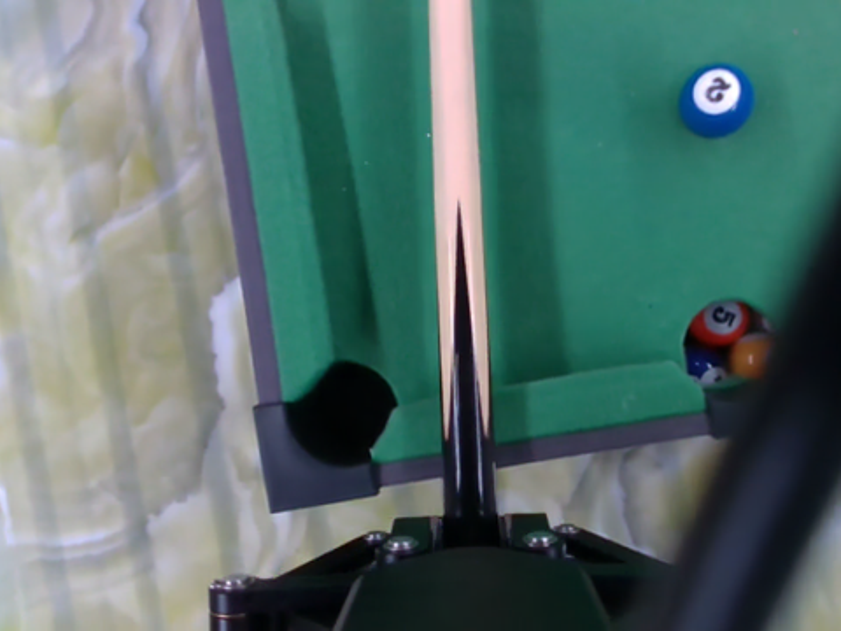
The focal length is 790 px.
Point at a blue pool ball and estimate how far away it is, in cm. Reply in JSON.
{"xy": [717, 97], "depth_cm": 26.9}
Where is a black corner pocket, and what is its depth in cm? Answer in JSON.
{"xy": [339, 418], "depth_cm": 28.9}
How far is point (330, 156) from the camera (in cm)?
29.2
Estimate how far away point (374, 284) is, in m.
0.295
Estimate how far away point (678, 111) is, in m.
0.292
